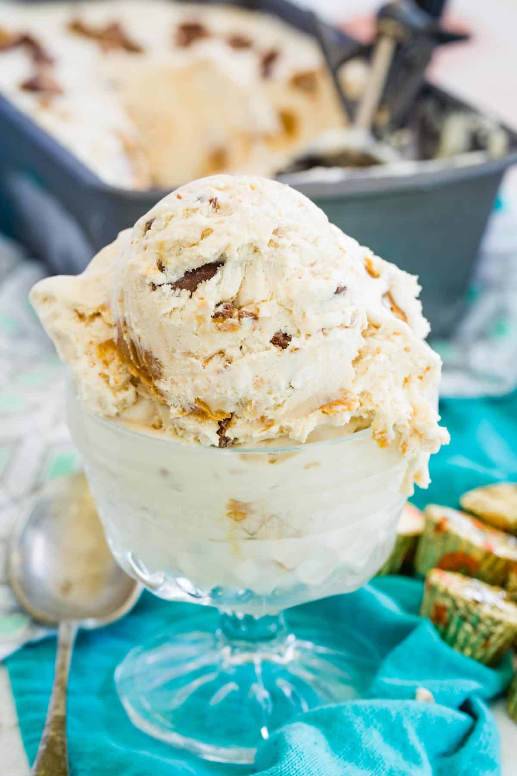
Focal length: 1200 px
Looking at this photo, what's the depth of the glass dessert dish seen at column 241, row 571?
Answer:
30.5 centimeters
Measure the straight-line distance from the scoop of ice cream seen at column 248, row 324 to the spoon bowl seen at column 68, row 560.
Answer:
12.7 centimeters
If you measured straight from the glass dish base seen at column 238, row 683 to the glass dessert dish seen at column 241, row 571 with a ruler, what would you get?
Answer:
7.4 centimeters
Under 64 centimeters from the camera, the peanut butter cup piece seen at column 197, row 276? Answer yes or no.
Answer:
yes
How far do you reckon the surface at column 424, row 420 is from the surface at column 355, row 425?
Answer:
1.7 centimeters
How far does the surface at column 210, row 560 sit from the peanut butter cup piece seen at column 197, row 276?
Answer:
7.2 centimeters
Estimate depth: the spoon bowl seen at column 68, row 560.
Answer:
37.7 centimeters
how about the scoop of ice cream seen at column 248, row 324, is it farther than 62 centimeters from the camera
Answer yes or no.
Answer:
no
